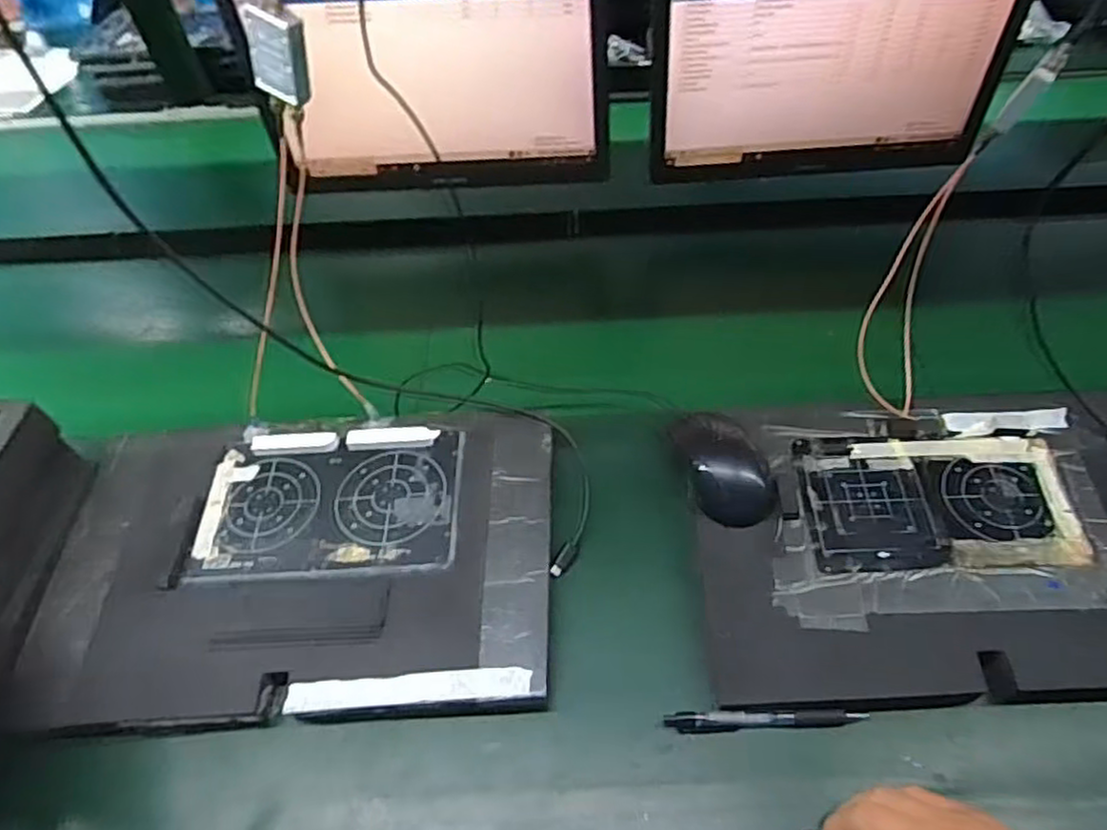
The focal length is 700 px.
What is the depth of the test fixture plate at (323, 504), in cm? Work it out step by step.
Edge pixels: (201, 511), (457, 500)
Real size across the view ≈ 21.0 cm
Size in pixels = sqrt((457 - 201)^2 + (511 - 500)^2) = 256 px
Distance from the camera = focal length * real size / size in pixels = 700 * 21.0 / 256 = 57.4 cm
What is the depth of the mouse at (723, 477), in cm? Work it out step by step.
Edge pixels: (698, 412), (751, 527)
Real size across the view ≈ 10.5 cm
Size in pixels = sqrt((751 - 698)^2 + (527 - 412)^2) = 127 px
Distance from the camera = focal length * real size / size in pixels = 700 * 10.5 / 127 = 57.9 cm
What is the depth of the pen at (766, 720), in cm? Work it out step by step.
Edge pixels: (662, 723), (868, 716)
Real size across the view ≈ 14.7 cm
Size in pixels = sqrt((868 - 662)^2 + (723 - 716)^2) = 206 px
Distance from the camera = focal length * real size / size in pixels = 700 * 14.7 / 206 = 50.0 cm
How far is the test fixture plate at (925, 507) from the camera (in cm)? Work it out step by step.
Edge pixels: (798, 509), (1070, 499)
Real size across the view ≈ 21.8 cm
Size in pixels = sqrt((1070 - 798)^2 + (509 - 499)^2) = 272 px
Distance from the camera = focal length * real size / size in pixels = 700 * 21.8 / 272 = 56.1 cm
